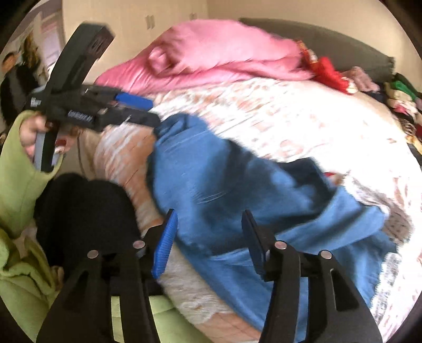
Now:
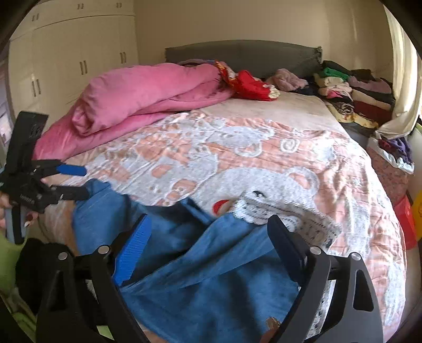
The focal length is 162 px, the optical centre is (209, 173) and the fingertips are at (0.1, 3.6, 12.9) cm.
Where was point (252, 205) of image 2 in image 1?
[356, 185]
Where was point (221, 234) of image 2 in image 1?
[346, 204]
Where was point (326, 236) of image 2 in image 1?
[408, 232]
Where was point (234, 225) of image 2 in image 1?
[351, 199]
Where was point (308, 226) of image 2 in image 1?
[395, 219]
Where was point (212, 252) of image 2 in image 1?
[338, 222]
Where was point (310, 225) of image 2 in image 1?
[396, 219]
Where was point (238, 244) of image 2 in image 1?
[357, 219]
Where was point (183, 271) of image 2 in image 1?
[309, 238]
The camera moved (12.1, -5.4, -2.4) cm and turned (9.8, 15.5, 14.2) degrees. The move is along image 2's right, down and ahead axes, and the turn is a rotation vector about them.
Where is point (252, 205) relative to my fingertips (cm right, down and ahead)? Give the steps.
In image 1: (356, 185)
Lens distortion: too large to triangulate
Estimated depth ≈ 27.5 cm
Right of the camera ≈ 7.5 cm
Down from the camera ≈ 5.7 cm
From the fingertips = (right, down, depth) − fingertips = (7.5, 5.7, 27.5) − (0.1, 3.6, 12.9) = (7.4, 2.1, 14.6) cm
Would closing now pinch that exact spot? no
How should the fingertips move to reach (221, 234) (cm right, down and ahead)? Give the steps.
In image 1: (346, 204)
Lens distortion: too large to triangulate
Estimated depth ≈ 21.1 cm
Right of the camera ≈ 1.7 cm
Down from the camera ≈ 8.3 cm
From the fingertips = (right, down, depth) − fingertips = (1.7, 8.3, 21.1) − (0.1, 3.6, 12.9) = (1.6, 4.7, 8.2) cm
Would closing now pinch that exact spot? no
